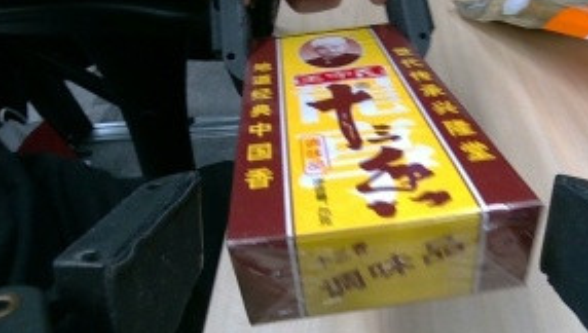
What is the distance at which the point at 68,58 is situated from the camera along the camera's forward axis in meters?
1.324

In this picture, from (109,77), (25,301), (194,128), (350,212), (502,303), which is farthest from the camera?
(194,128)

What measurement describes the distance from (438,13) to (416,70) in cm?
28.4

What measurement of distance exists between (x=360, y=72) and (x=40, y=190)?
262 millimetres

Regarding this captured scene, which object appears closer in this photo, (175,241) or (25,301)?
(25,301)

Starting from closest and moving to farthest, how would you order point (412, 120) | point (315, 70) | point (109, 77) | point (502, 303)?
point (412, 120)
point (315, 70)
point (502, 303)
point (109, 77)

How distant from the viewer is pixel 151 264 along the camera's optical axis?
77 millimetres

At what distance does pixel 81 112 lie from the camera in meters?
1.403

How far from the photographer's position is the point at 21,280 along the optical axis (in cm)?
25.3

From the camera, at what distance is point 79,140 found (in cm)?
139.6

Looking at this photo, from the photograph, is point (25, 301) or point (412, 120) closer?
point (25, 301)

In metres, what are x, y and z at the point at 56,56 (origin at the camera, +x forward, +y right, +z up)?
(1.289, -0.657, 0.306)

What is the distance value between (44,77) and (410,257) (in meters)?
1.416

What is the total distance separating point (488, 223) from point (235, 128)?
1.258 meters

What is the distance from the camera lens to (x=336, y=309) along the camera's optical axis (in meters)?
0.089

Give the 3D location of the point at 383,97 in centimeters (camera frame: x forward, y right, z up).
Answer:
(12.1, 2.5, 1.9)

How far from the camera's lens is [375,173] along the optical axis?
9.3 cm

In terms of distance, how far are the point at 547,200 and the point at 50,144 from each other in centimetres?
110.7

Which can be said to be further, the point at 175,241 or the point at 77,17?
the point at 77,17

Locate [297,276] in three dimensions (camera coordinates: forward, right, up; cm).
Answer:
(8.5, 0.1, -2.1)

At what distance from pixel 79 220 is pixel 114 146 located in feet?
3.813

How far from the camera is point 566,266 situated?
3.24 inches

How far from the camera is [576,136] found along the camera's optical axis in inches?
10.02
